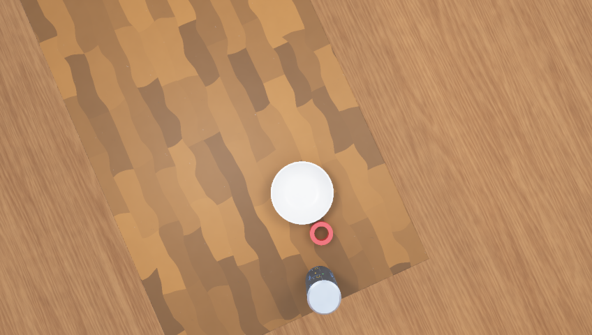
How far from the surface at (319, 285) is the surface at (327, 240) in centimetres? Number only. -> 12.6
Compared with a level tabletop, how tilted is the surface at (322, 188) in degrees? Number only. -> 41
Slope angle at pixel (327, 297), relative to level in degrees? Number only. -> 0
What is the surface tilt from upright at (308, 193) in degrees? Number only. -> 90
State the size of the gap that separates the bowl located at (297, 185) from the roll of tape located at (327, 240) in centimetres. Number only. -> 1.3
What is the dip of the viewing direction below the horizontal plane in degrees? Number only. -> 88
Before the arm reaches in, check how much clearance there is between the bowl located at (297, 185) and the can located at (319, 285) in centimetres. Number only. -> 10.1
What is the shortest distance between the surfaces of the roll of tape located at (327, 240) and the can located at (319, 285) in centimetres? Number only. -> 4.9
